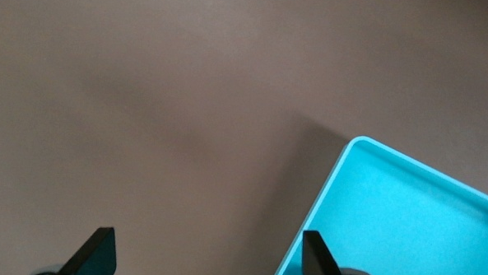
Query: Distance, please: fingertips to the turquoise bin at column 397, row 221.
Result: 31.8 cm.
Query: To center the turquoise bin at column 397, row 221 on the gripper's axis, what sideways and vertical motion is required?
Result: Right 21.7 cm, then down 9.1 cm.
